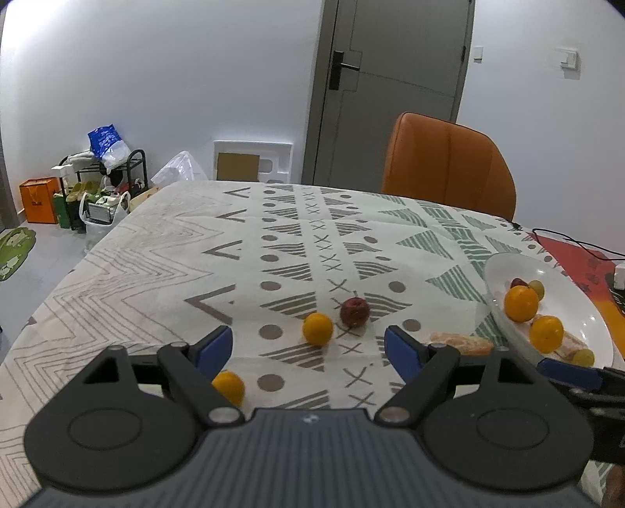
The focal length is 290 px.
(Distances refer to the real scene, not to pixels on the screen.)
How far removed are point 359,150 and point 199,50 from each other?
113.6 centimetres

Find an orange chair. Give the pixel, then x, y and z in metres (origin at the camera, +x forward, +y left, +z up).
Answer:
(449, 164), at (0.762, -0.416, 0.287)

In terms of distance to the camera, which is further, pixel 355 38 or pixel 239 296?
pixel 355 38

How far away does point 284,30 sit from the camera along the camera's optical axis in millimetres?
1216

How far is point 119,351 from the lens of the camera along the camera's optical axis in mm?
81

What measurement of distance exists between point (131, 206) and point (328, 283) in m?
1.550

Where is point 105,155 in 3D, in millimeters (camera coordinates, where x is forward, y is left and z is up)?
(1315, 1204, 622)

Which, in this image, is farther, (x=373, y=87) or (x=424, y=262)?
(x=373, y=87)

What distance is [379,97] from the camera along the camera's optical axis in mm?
1453

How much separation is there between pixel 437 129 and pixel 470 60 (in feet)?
3.805

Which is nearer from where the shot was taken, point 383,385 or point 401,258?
point 383,385

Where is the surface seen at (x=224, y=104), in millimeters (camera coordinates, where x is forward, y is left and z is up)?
(1441, 493, 893)

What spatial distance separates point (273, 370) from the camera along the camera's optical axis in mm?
202

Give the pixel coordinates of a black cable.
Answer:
[578, 246]

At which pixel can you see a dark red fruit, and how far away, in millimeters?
(354, 312), 239 millimeters

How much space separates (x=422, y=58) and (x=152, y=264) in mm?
1781

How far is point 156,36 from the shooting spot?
1130 millimetres

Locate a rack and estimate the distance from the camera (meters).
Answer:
(141, 170), 1.570 meters

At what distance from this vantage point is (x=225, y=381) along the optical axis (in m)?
0.166

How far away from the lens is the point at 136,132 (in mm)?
1459

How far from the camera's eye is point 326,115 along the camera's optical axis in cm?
151.5
